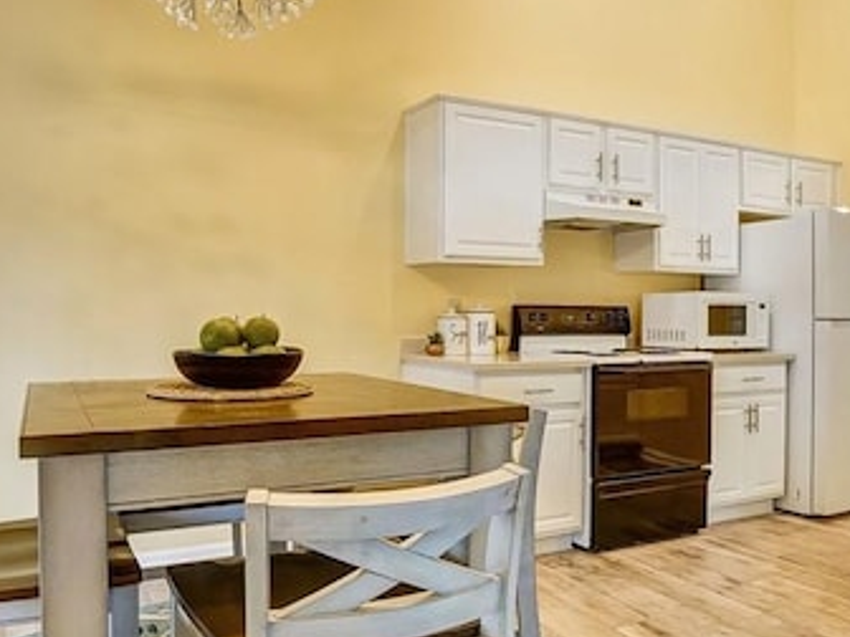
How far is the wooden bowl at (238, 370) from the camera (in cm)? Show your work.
Edge pixels: (174, 363), (303, 359)
True size ≈ 30.1 cm
Apparent size = √((303 - 174)² + (363 - 359)²) = 129 px
Focal length ≈ 730 px
Distance from the camera = focal length · true size / apparent size = 730 · 30.1 / 129 = 170.3 cm
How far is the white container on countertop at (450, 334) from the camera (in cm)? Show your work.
Edge pixels: (450, 307), (456, 355)
True size ≈ 24.1 cm
Apparent size = √((456 - 450)² + (355 - 307)²) = 48 px
Distance from the camera = focal length · true size / apparent size = 730 · 24.1 / 48 = 366.5 cm
